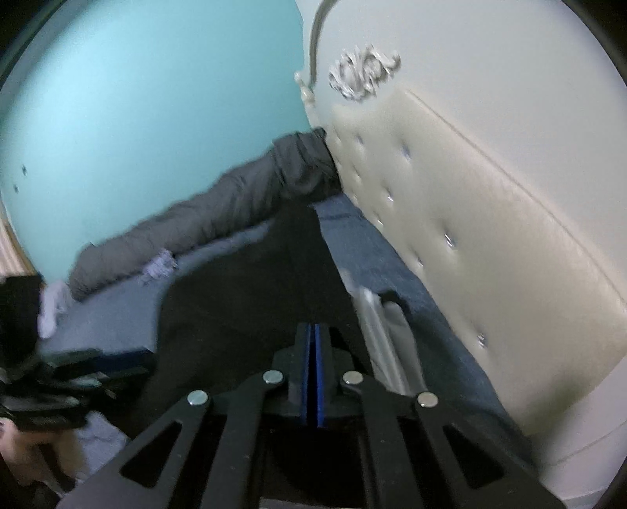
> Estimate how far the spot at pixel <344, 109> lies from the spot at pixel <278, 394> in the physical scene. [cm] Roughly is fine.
around 62 cm
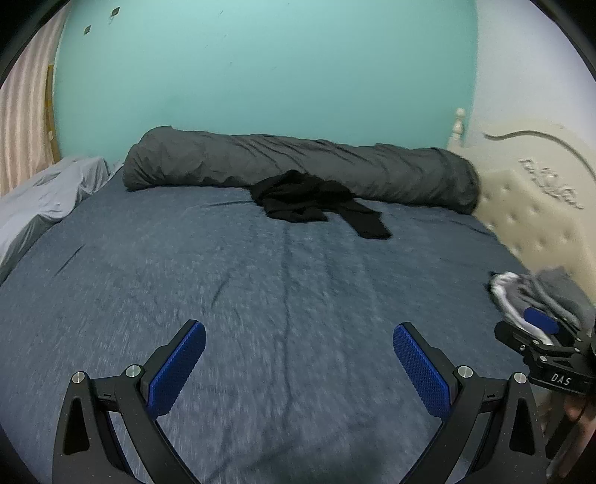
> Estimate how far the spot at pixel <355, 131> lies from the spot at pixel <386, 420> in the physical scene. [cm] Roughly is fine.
around 119 cm
